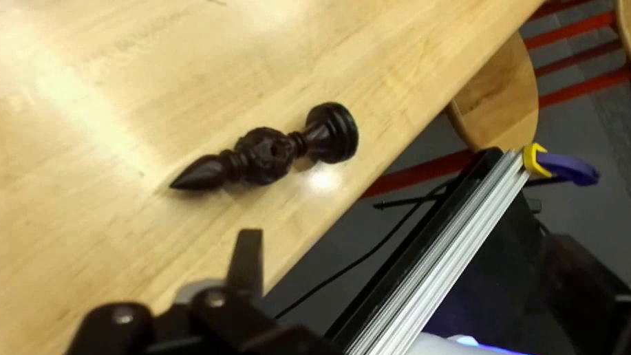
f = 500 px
**Question:** How far does the spot at (329, 38) lie from the point of view of this shot? [cm] Digits only.
**Answer:** 28.4

**Question:** which is nearer, the spot at (615, 142) or the spot at (407, 7)
**Answer:** spot at (407, 7)

**Question:** Out of the worktop at (41, 221) and the spot at (448, 39), which is closer in?
**Answer:** worktop at (41, 221)

**Question:** Estimate how far from the lens the spot at (347, 143) is. [cm] Digits only.
**Answer:** 23.6

**Question:** Find the depth of the spot at (378, 52). [cm] Digits only.
**Answer:** 30.7

**Question:** From the spot at (334, 158), how far is the worktop at (41, 221)? [cm] Digits only.
**Answer:** 12.7

**Question:** Is the spot at (334, 158) less than 60 cm from the camera?
**Answer:** Yep

